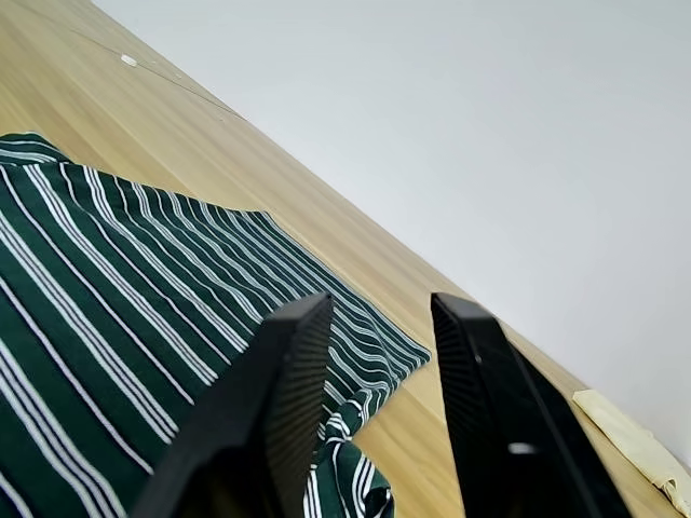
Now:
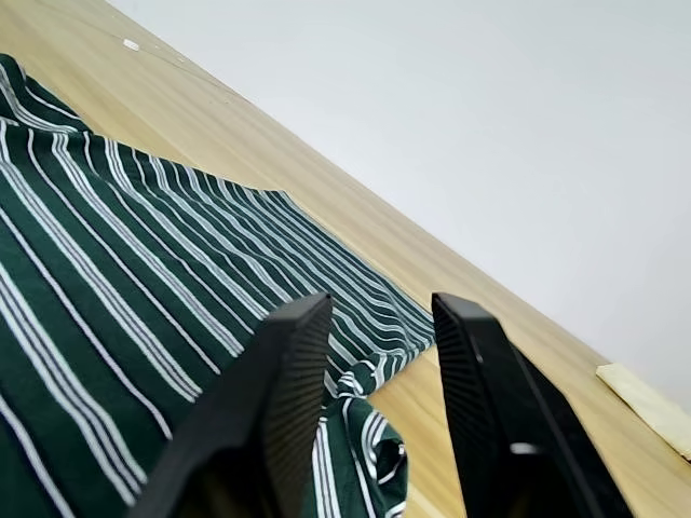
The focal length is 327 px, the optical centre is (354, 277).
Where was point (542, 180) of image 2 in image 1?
[524, 209]
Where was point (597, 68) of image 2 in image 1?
[578, 105]
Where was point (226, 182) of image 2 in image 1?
[208, 205]
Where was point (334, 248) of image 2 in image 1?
[317, 271]
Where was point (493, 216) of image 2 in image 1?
[477, 242]
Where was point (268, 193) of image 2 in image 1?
[250, 214]
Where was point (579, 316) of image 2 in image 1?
[559, 343]
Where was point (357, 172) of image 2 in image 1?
[347, 193]
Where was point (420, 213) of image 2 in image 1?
[407, 235]
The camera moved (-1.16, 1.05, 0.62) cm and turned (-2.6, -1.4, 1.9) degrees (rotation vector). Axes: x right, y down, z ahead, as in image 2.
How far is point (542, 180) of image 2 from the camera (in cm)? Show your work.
Match in image 1: (524, 209)
Lens distortion: small
Without the rotation = (524, 209) rotated by (2.6, 1.4, -1.9) degrees = (534, 186)
Shift in x = 534 - 542 = -8 px, too small to triangulate
Depth ≈ 60.4 cm
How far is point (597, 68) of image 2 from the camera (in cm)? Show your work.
Match in image 1: (578, 105)
Lens distortion: small
Without the rotation = (578, 105) rotated by (2.6, 1.4, -1.9) degrees = (590, 74)
Shift in x = 590 - 597 = -7 px, too small to triangulate
Depth ≈ 53.5 cm
